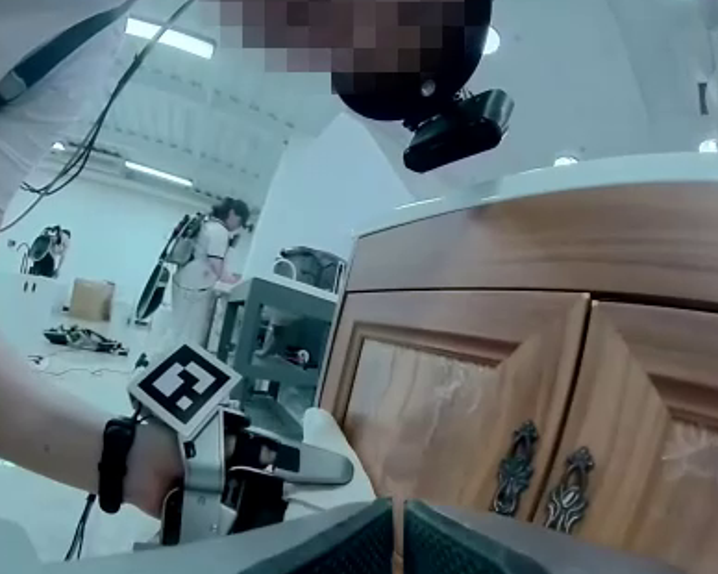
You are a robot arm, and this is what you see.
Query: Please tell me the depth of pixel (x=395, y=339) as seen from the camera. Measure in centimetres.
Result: 27.4 centimeters
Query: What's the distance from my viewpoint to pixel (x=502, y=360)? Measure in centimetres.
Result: 16.8 centimeters
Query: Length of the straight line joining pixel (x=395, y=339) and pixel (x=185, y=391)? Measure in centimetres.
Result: 19.2 centimeters
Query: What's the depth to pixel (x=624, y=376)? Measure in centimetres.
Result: 10.0 centimeters
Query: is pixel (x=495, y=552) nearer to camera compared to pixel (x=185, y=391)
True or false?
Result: true
